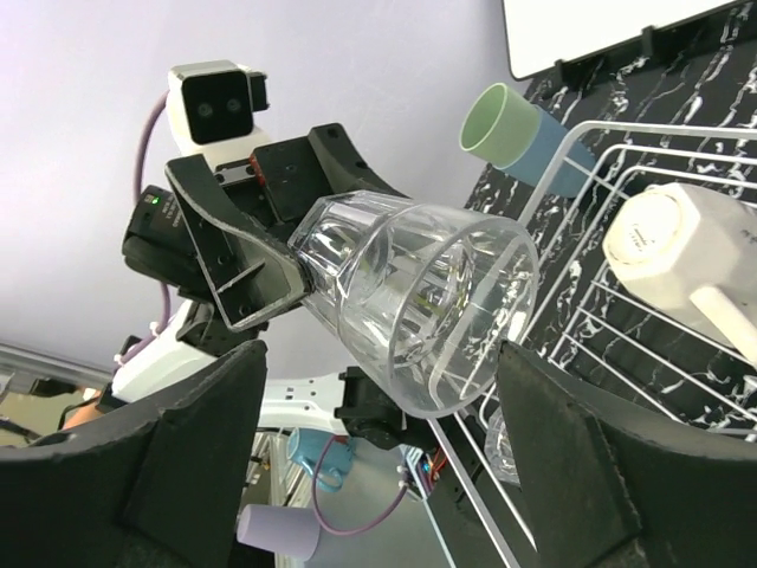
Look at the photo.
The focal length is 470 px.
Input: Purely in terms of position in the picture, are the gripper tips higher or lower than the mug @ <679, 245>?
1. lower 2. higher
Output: 1
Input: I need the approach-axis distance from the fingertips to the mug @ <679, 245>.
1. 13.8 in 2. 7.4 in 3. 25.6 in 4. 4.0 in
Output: 4
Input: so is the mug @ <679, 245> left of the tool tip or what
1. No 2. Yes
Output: 1
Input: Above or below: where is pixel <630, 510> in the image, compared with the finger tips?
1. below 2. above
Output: 1
